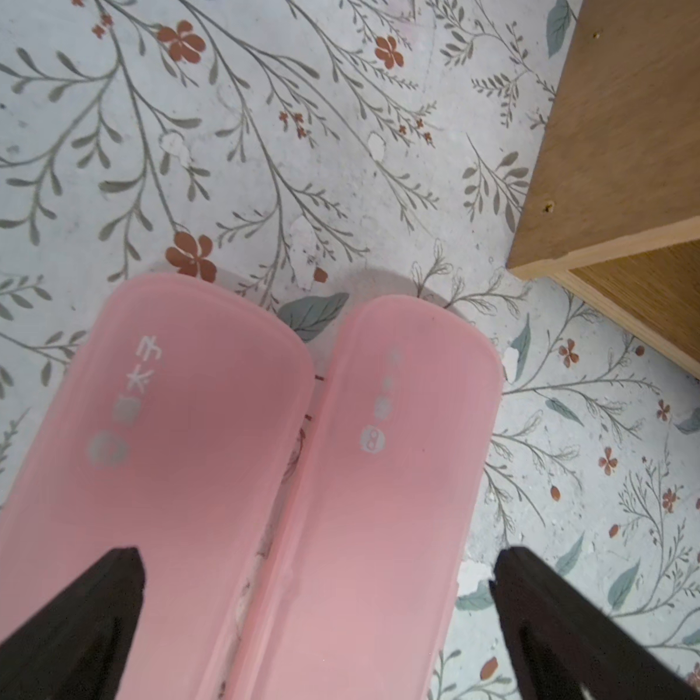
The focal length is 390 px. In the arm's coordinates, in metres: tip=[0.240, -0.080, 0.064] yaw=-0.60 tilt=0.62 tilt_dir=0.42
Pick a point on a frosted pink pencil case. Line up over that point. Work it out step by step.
Frosted pink pencil case: pixel (346, 628)
Spot straight below the gripper: (284, 505)
Error right in the picture ~ 0.022 m
Error up in the picture ~ -0.042 m
Picture right, in the arm's axes = (cos(yaw), sin(yaw)) = (cos(-0.60), sin(-0.60)) = (0.825, -0.565)
Picture up, in the arm's axes = (-sin(yaw), cos(yaw)) = (0.565, 0.825)
Move = error right * picture right + error up * picture up = 0.022 * (0.825, -0.565) + (-0.042) * (0.565, 0.825) = (-0.006, -0.047) m
Goal = tip + move = (0.240, -0.080) + (-0.006, -0.047) = (0.234, -0.127) m
Distance to move = sqrt((-0.006)**2 + (-0.047)**2) = 0.047 m
Lined up to begin with (within 0.02 m)? 0.047 >= 0.02, so no
